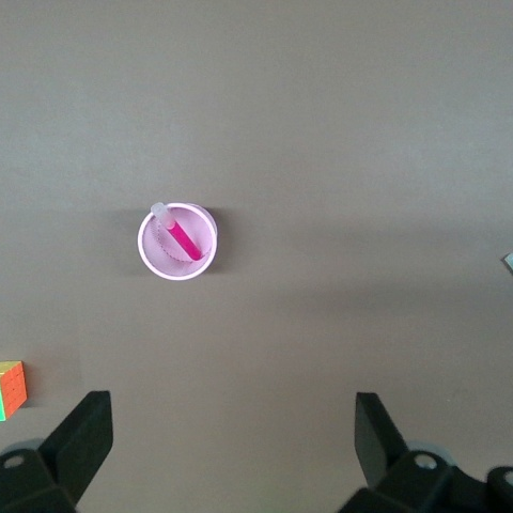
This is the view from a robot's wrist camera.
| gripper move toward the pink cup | Left: 120 millimetres, up: 37 millimetres, forward: 396 millimetres. |
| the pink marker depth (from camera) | 457 millimetres. |
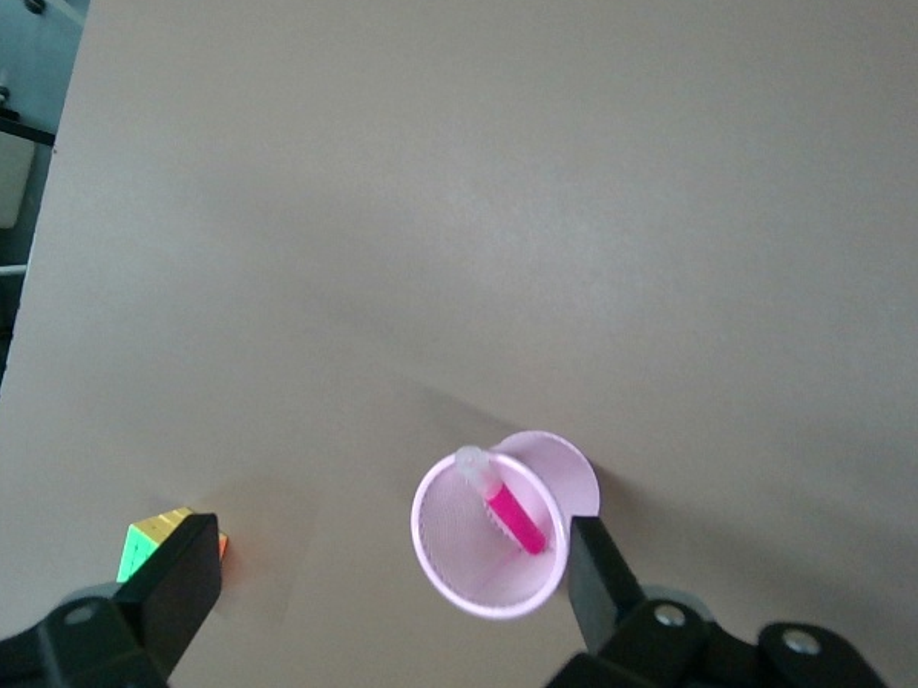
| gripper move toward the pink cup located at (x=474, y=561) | Right: 36 millimetres, down: 100 millimetres, forward: 193 millimetres. |
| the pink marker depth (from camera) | 310 millimetres. |
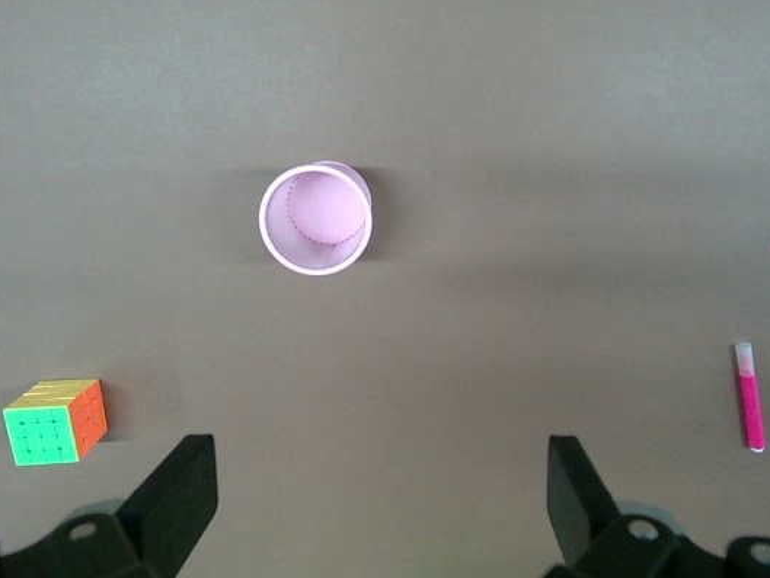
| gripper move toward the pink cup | Left: 89 millimetres, up: 70 millimetres, forward: 387 millimetres. |
